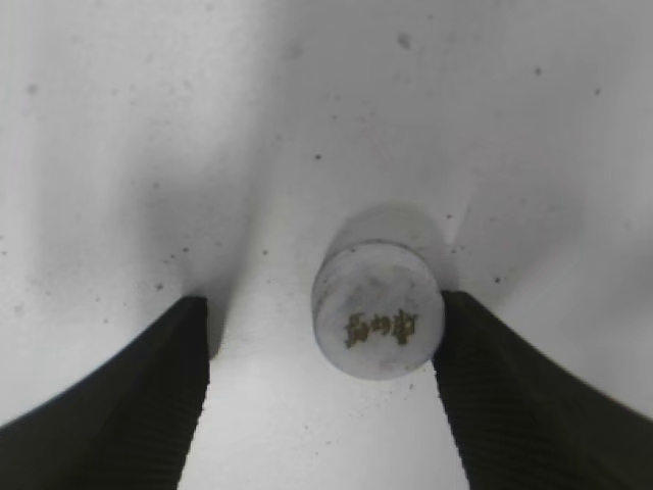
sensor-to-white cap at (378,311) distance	10.5 centimetres
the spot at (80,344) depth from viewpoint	12.4 centimetres
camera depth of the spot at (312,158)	10.5 centimetres
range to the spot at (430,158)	10.5 centimetres
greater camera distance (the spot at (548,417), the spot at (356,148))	The spot at (356,148)
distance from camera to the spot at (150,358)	8.8 centimetres
